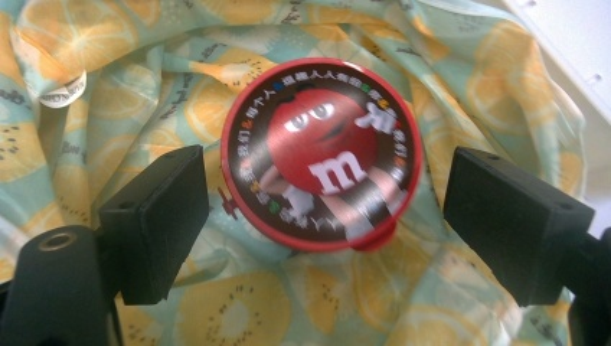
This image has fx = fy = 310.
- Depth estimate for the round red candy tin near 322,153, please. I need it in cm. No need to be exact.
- roughly 9 centimeters
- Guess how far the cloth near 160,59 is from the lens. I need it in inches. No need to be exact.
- roughly 6 inches
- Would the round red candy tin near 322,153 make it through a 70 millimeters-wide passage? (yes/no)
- yes
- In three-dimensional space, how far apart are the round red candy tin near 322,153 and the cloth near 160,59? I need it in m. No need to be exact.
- roughly 0.12 meters
